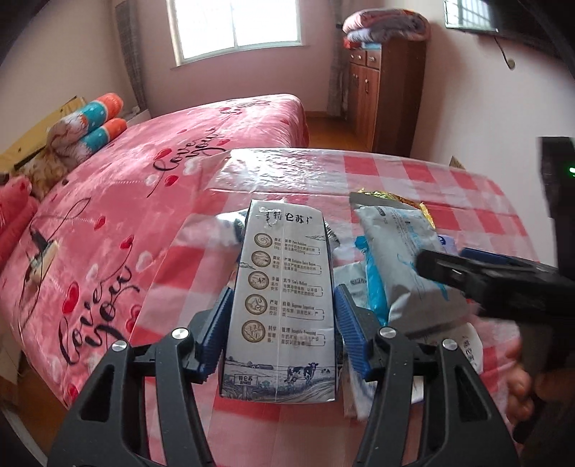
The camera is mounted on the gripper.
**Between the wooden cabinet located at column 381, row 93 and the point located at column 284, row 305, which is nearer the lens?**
the point located at column 284, row 305

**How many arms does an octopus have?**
An octopus has eight arms.

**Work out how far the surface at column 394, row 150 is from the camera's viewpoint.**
1364 millimetres

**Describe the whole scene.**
Black gripper fingers with blue pads are around a printed package, with more packages lying behind it on a pink cloth with a leaf and flower pattern. Further back there are a bright window, a brown wooden cabinet with folded cloth on top, and pale walls. Another black gripper arm reaches in from the right.

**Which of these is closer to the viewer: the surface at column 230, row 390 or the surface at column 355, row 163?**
the surface at column 230, row 390

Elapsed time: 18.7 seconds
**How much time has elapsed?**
18.7 seconds have elapsed.

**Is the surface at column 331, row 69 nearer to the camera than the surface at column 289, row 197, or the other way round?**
the surface at column 289, row 197

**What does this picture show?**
A black robotic gripper with blue pads holds a white and brown printed package above a pile of other packages on a pink patterned cloth.

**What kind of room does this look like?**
A bedroom.

